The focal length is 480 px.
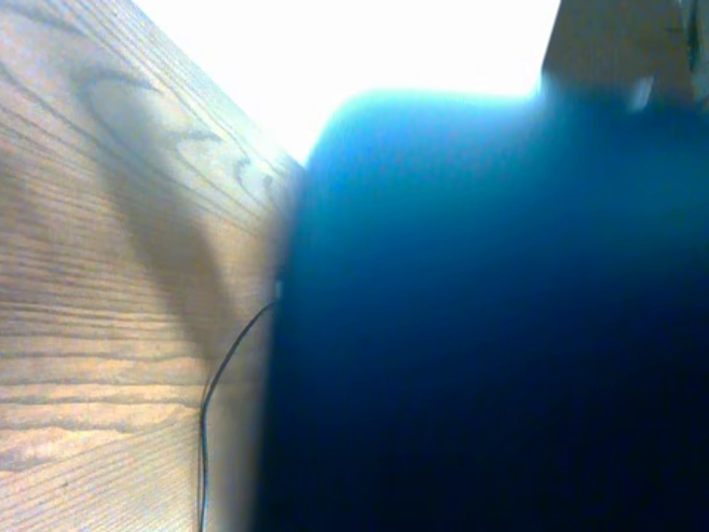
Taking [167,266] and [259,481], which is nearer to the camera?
[167,266]

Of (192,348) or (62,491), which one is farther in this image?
(192,348)

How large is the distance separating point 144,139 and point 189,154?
2.82 inches

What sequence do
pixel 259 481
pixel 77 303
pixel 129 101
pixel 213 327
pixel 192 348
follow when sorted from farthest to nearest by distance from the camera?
1. pixel 259 481
2. pixel 213 327
3. pixel 192 348
4. pixel 129 101
5. pixel 77 303

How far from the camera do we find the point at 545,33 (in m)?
0.49

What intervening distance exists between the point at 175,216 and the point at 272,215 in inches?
9.82

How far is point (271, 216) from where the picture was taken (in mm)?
682

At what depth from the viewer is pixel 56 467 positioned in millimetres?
297

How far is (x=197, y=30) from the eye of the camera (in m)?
0.46

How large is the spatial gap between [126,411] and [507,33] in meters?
0.49

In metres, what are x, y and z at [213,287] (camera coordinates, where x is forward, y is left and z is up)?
(0.504, 0.144, -0.022)

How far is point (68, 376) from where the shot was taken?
1.026ft

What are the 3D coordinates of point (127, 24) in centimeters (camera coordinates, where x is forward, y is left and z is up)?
(40.2, 18.5, 19.8)

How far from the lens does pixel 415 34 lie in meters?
0.48

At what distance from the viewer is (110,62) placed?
37.8 centimetres

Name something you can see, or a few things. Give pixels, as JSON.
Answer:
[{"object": "phone", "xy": [559, 309]}]

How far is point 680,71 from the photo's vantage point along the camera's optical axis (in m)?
0.92

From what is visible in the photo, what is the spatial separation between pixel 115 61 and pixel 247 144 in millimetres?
244
